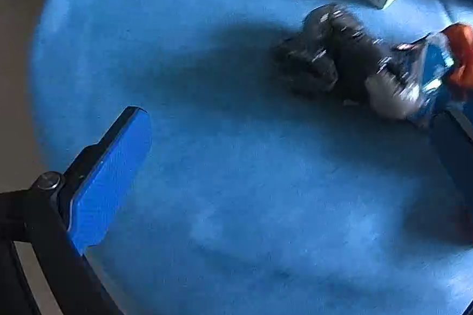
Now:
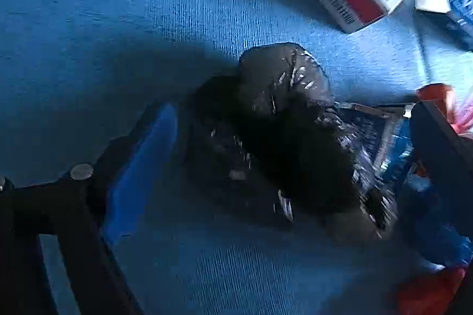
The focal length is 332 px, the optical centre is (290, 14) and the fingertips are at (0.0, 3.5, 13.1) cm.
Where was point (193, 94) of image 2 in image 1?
[275, 50]
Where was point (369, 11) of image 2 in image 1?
out of view
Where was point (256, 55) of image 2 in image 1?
[311, 15]
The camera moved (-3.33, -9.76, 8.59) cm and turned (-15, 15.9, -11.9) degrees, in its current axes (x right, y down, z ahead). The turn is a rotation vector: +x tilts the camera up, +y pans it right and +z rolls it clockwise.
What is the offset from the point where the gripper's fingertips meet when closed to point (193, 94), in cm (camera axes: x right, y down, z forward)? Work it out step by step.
In image 1: (275, 50)
Lens distortion: small
With the camera's turn undone = (275, 50) rotated by (15, -15.9, 11.9) degrees = (180, -52)
Shift in y = -52 - 94 = -146 px
Pixels from centre = -52 - 14 = -66 px
Depth = (focal length * move down - pixels from centre * move ahead) / shift = (332 * (-9.76) - (-66) * 8.59) / (-146) = (-3240.32 - (-566.94)) / (-146) = -2673.38 / (-146) = 18.3 cm
Right of the camera: about -5.6 cm
Down from the camera: about 4.6 cm
From the fingertips = (right, down, depth) - fingertips = (-5.6, 4.6, 18.3) - (0.0, 3.5, 13.1) = (-5.6, 1.1, 5.2) cm
Between the fingers? no
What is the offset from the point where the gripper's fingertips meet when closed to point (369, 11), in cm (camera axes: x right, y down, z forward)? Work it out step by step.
In image 1: out of view, so can't triangulate
Depth: about 21.9 cm
Right of the camera = (x - centre x) * depth / focal length = (369 - 290) * 21.9 / 332 = 5.2 cm
Down from the camera = (y - centre y) * depth / focal length = (11 - 14) * 21.9 / 332 = -0.2 cm
From the fingertips = (right, down, depth) - fingertips = (5.2, -0.2, 21.9) - (0.0, 3.5, 13.1) = (5.2, -3.7, 8.8) cm
Between the fingers? no
